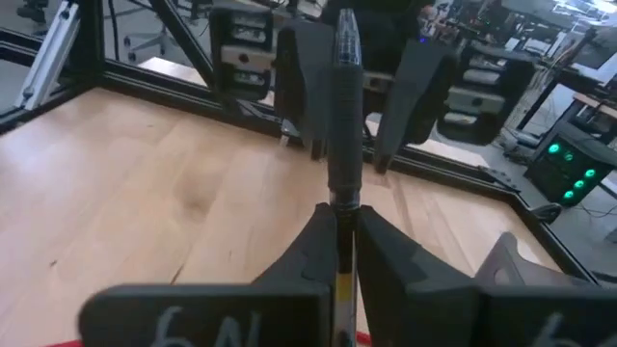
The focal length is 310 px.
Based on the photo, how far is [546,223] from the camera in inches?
20.00

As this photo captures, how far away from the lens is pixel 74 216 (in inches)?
10.90

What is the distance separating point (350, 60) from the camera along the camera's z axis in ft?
0.299

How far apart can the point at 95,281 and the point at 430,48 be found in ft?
0.922

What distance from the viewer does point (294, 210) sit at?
375 millimetres

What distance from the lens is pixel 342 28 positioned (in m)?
0.094

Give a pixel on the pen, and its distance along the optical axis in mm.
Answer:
(343, 106), 96 mm

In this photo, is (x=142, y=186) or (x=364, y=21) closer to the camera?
(x=364, y=21)

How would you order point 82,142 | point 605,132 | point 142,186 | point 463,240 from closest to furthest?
point 142,186, point 82,142, point 463,240, point 605,132

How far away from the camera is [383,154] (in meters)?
0.147

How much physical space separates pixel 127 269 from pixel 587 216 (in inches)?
145.75

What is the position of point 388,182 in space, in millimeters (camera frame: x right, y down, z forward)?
(128, 17, 497)

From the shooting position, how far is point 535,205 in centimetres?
52.8

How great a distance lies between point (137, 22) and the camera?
9.951 feet

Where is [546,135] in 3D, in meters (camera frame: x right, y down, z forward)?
(2.414, -0.367, 3.140)

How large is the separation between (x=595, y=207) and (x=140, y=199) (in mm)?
3979

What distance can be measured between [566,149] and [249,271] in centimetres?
356.6

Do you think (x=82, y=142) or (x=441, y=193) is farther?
(x=441, y=193)
